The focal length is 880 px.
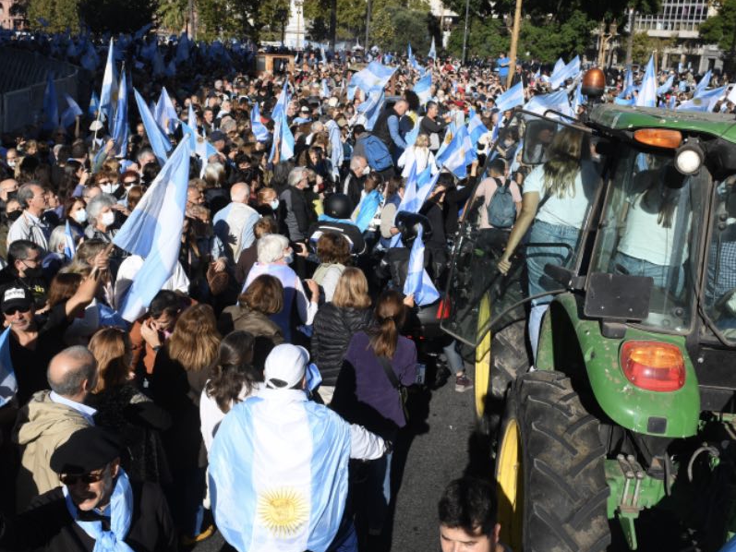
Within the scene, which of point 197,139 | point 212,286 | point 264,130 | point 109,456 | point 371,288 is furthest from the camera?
point 264,130

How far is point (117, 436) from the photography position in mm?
3531

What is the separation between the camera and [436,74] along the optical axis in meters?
34.2

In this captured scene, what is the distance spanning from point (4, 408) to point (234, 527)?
1319 millimetres

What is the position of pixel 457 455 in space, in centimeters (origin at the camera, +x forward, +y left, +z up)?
(615, -63, -125)

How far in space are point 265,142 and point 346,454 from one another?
9982mm

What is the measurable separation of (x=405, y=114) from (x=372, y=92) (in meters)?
0.76

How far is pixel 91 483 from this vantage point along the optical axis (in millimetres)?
3202

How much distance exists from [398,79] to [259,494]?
25795 mm

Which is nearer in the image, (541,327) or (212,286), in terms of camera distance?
(541,327)

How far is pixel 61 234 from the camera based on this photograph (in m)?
7.00

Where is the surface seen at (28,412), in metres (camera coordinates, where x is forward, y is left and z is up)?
(3.92, 1.49, -0.60)

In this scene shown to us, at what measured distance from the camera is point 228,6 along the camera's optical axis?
2002 inches

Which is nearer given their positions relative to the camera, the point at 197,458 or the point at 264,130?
the point at 197,458

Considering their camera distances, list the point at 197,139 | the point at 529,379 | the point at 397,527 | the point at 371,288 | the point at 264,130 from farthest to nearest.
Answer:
the point at 264,130 → the point at 197,139 → the point at 371,288 → the point at 397,527 → the point at 529,379

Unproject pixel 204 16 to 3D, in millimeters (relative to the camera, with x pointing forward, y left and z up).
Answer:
(49910, 9214, 14663)

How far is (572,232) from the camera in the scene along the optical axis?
4.55m

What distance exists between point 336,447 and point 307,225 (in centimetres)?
540

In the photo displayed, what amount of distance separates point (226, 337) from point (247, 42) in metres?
46.3

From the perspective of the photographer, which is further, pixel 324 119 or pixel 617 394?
pixel 324 119

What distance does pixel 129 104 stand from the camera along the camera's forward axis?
17.7 m

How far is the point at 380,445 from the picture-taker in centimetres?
419

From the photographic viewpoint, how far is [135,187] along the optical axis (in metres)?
7.90
